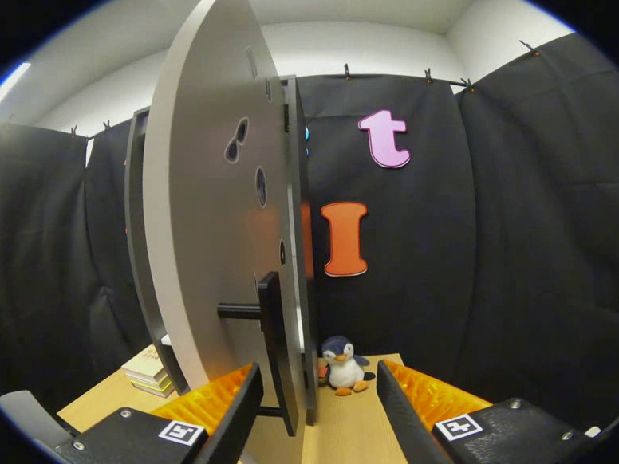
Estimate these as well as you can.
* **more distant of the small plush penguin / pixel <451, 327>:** pixel <451, 327>
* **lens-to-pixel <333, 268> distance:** 100.8 cm
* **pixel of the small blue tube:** not in frame
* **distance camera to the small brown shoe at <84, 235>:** can't see any small brown shoe
